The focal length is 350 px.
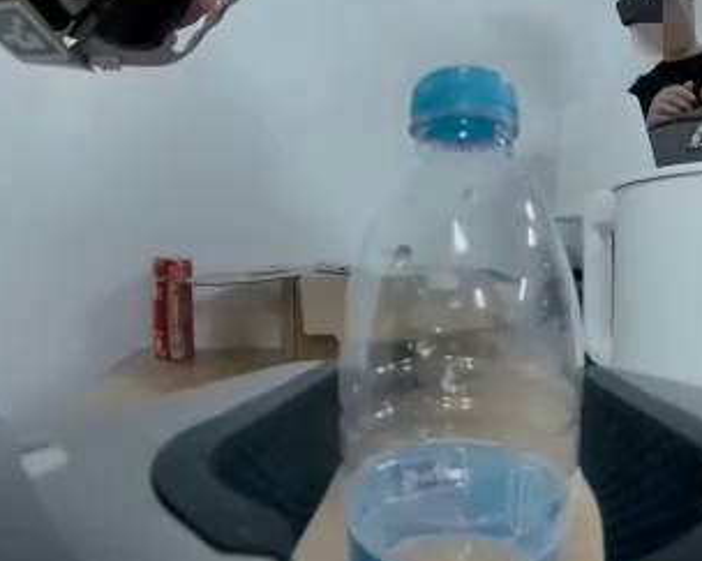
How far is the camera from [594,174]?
1.073 ft

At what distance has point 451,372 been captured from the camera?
0.239 feet

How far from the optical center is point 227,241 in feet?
1.82

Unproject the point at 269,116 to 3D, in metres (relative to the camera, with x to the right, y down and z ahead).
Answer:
(-0.145, -0.259, 0.544)

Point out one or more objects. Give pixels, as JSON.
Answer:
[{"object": "clear plastic bottle", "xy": [460, 449]}]

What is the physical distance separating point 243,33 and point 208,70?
0.291 feet

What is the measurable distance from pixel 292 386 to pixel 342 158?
54.1 cm

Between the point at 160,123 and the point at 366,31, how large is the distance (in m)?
0.39

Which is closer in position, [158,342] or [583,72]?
[158,342]

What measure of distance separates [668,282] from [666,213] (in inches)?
1.86

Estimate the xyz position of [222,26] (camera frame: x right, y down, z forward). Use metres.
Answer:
(-0.246, -0.410, 0.507)

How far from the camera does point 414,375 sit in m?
0.08

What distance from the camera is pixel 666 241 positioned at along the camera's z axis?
165 millimetres

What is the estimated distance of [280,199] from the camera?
0.56 m

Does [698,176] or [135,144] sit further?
[135,144]

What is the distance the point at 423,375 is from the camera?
7.5cm

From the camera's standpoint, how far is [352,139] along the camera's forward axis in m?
0.58
